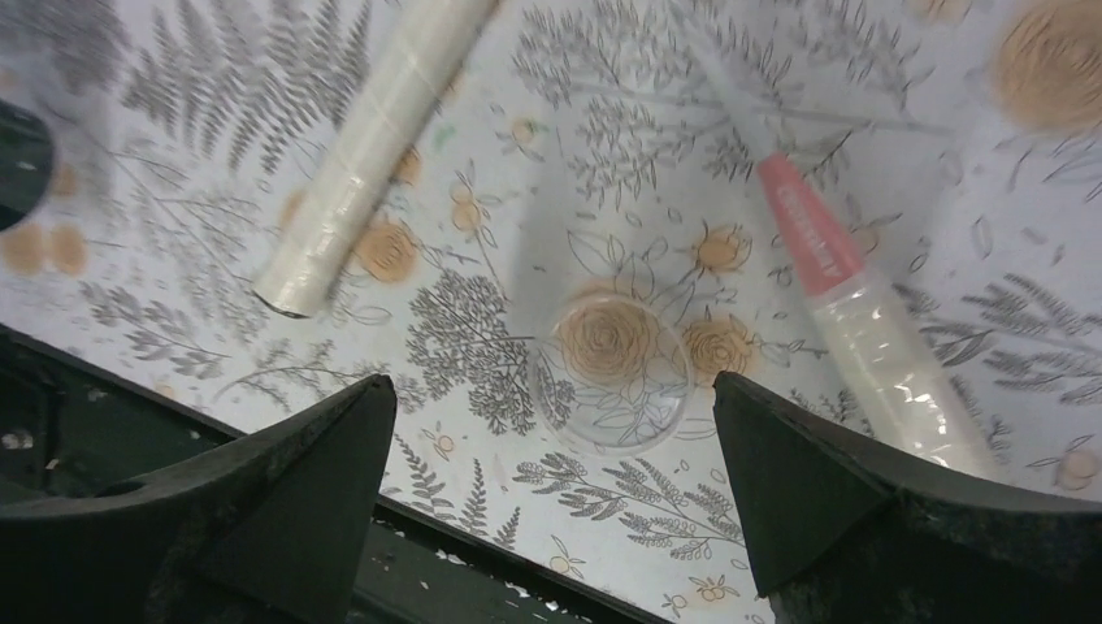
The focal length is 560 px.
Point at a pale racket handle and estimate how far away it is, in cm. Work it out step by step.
Location: (438, 26)
Opposite edges: (340, 128), (398, 161)
Size in pixels = sqrt((398 - 340)^2 + (161 - 128)^2) = 67 px
Physical size: about 2.5 cm
Depth = focal length * physical size / size in pixels = 560 * 2.5 / 67 = 20.9 cm
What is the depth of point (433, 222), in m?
0.243
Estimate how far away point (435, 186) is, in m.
0.241
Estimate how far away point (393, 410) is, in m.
0.148
